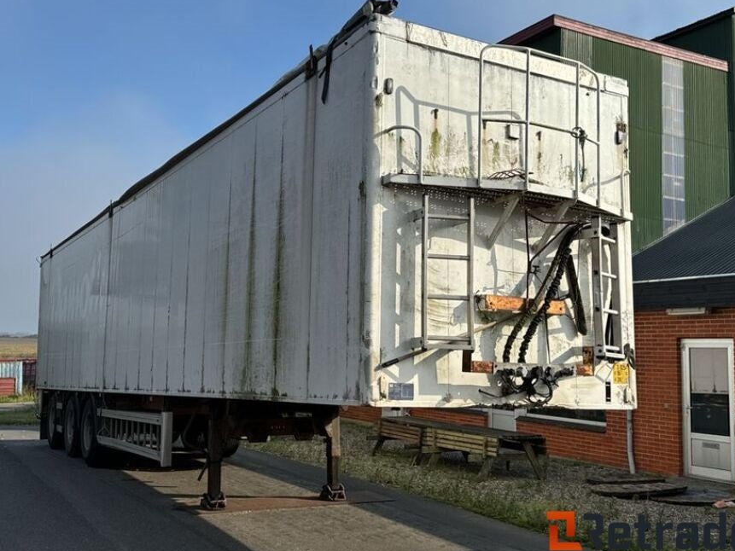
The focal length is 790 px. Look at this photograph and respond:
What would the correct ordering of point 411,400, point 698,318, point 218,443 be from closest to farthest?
1. point 411,400
2. point 218,443
3. point 698,318

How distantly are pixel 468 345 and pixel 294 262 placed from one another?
182 centimetres

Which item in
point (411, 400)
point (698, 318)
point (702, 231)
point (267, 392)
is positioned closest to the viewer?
point (411, 400)

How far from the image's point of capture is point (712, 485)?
11.3 m

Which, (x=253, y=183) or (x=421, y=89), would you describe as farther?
(x=253, y=183)

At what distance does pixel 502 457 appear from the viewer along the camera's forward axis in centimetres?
1157

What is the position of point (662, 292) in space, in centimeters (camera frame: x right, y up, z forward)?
(448, -25, 1207)

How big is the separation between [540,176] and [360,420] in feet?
52.3

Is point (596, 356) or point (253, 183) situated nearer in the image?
point (596, 356)

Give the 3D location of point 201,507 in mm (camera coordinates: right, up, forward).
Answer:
(-1908, -2653, 9106)

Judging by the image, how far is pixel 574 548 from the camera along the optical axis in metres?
7.58

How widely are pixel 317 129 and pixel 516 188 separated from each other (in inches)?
69.3

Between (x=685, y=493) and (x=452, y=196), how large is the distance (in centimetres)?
684

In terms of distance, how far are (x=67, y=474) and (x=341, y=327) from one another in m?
8.41

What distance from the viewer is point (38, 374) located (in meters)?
19.0

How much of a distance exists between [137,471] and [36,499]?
8.99 ft

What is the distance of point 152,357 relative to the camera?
10145 mm

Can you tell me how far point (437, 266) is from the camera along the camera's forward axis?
564cm

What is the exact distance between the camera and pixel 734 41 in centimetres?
1831

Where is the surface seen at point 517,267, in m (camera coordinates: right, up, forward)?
(1.16, 0.06, 6.11)

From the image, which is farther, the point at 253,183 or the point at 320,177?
the point at 253,183

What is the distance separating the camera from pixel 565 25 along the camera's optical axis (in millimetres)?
15876

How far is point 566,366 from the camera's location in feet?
20.3
